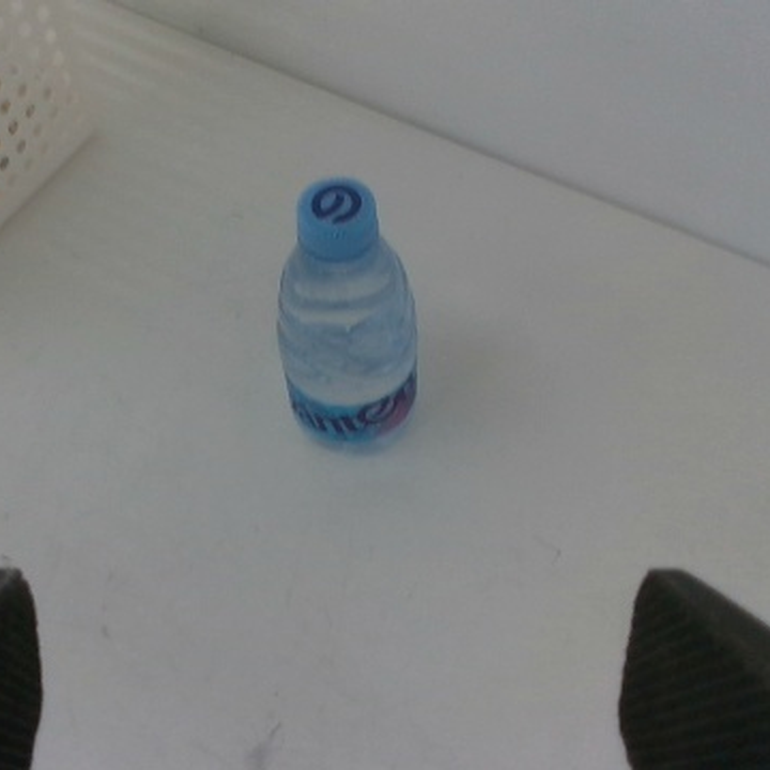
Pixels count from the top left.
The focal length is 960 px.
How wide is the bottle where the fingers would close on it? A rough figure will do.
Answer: 0.06 m
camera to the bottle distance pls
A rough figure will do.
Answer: 0.40 m
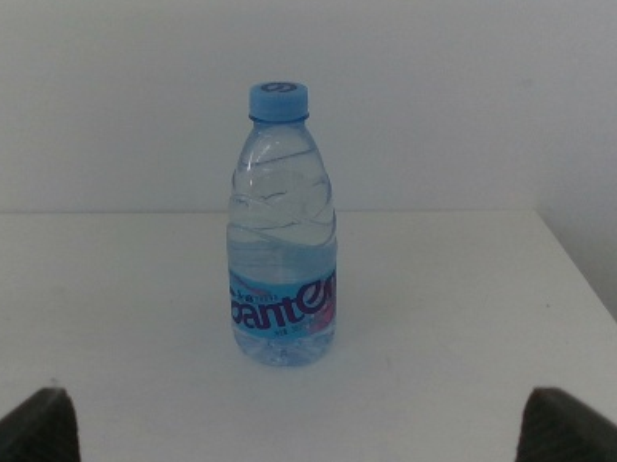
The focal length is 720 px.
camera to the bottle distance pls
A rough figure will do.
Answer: 0.40 m
